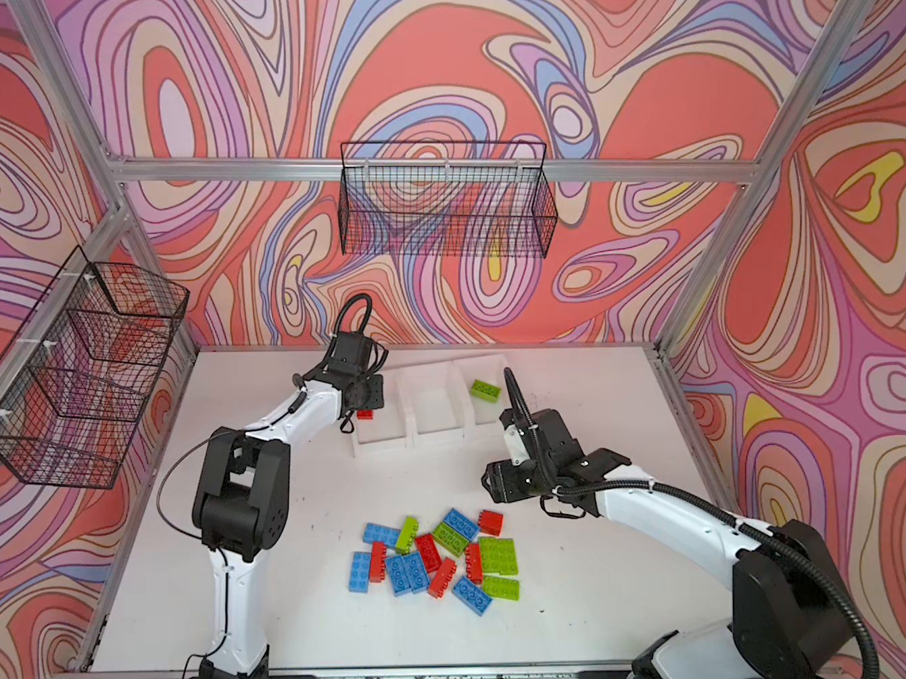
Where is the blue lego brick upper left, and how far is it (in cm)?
(388, 536), 90.8 cm
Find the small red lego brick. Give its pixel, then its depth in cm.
(489, 521), 92.8 cm
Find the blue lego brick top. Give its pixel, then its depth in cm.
(464, 526), 91.8 cm
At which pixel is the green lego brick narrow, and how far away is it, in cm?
(410, 524), 91.0 cm
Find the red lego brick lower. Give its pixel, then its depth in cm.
(439, 579), 84.8 cm
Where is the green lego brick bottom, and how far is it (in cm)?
(496, 588), 85.2 cm
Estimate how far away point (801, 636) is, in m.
0.435
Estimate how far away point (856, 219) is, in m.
0.746
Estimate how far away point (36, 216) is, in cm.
75.8
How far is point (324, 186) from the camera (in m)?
0.979
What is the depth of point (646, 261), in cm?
111.4
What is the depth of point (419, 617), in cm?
83.8
